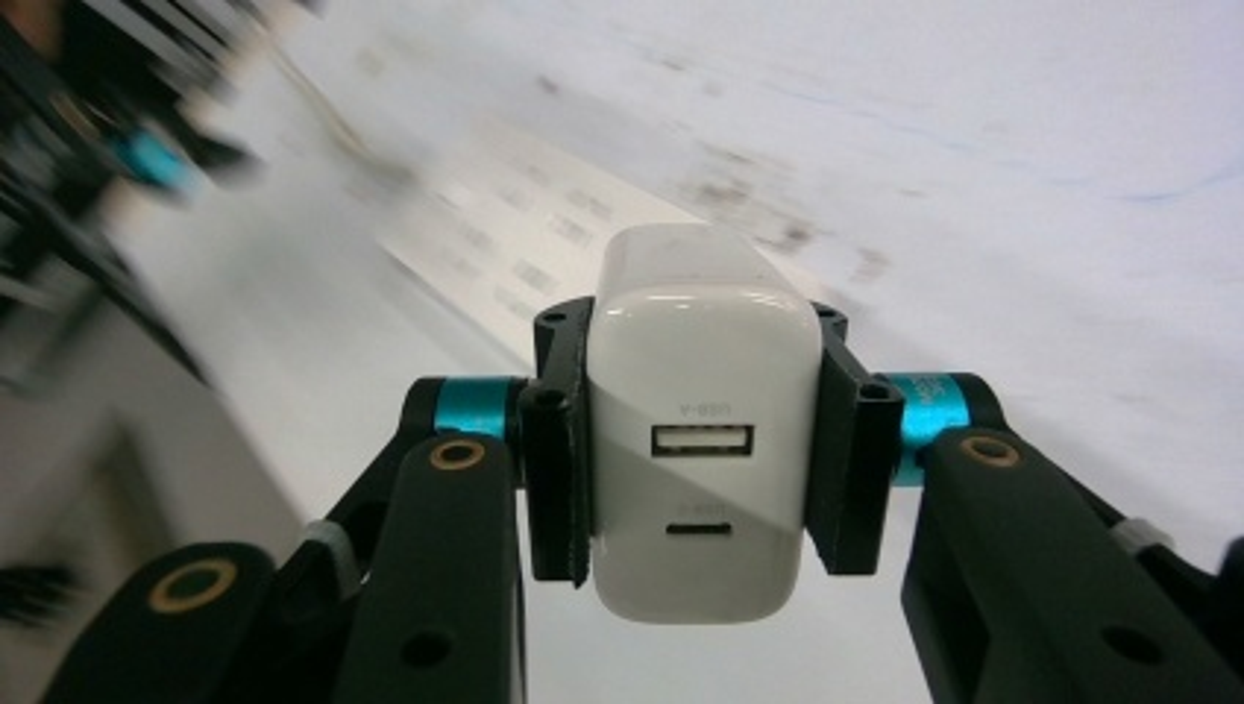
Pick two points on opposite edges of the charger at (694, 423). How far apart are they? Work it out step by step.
Physical span ≈ 3.0 cm
Edge pixels: (594, 423), (811, 423)
Span in the image = 811 − 594 = 217 px
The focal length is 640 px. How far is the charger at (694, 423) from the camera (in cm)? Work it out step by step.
Depth = focal length × physical span / span in the image = 640 × 3.0 / 217 = 8.8 cm
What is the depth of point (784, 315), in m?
0.08
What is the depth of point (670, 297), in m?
0.08
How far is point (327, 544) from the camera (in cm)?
6.8
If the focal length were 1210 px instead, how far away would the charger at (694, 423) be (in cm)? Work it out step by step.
Depth = focal length × physical span / span in the image = 1210 × 3.0 / 217 = 16.7 cm
